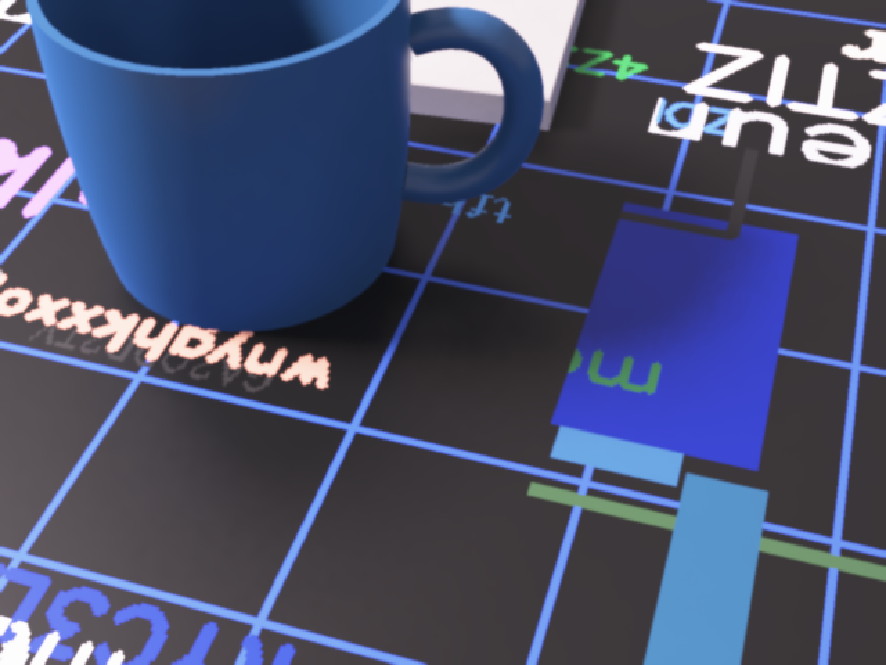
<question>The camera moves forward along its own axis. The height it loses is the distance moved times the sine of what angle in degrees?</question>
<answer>about 44°</answer>
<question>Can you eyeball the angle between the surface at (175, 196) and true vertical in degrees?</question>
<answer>about 2°</answer>
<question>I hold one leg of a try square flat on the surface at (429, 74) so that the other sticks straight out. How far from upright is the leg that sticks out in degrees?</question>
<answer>about 0°</answer>
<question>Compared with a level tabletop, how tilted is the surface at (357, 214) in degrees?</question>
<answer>about 85°</answer>
